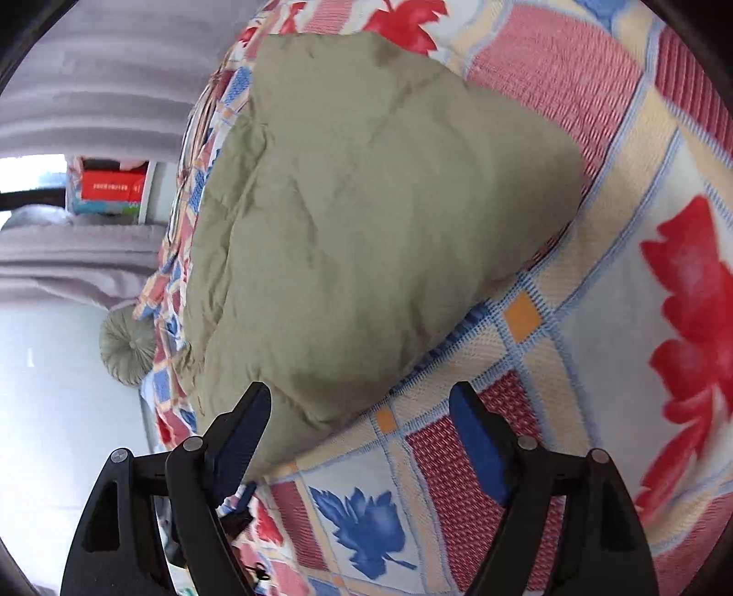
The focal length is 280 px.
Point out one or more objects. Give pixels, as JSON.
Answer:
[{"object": "red box", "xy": [112, 187]}]

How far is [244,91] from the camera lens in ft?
1.317

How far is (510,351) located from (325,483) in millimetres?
229

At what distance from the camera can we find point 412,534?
0.168 m

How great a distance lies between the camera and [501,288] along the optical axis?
13.1 centimetres

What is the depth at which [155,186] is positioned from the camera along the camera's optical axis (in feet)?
2.824

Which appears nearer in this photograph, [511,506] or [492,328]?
[511,506]

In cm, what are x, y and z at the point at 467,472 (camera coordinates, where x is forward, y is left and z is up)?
(14.4, -6.6, -9.7)

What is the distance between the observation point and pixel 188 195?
24.06 inches

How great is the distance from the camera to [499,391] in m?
0.131

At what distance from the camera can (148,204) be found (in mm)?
903

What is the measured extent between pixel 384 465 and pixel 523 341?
0.140 m

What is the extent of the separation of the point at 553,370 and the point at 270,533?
1.713 ft

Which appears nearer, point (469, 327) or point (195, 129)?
point (469, 327)

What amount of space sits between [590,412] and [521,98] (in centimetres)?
15.8

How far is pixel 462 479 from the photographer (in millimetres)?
146

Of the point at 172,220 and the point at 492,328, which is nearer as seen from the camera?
the point at 492,328

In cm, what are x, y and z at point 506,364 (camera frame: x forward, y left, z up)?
(12.9, -7.5, -2.6)
